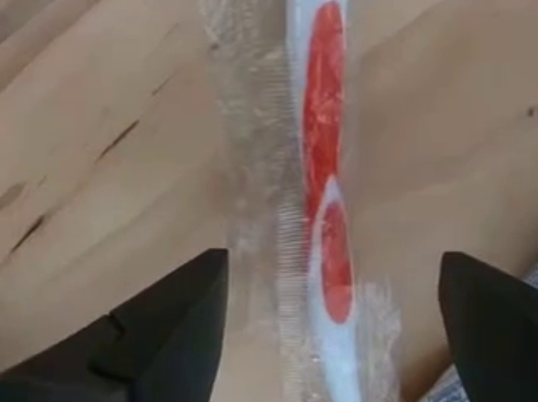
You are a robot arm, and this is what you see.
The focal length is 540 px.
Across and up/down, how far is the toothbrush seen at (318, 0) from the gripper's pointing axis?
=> Left by 0.6 cm, then up by 5.2 cm
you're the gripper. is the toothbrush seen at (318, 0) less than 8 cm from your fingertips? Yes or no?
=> Yes
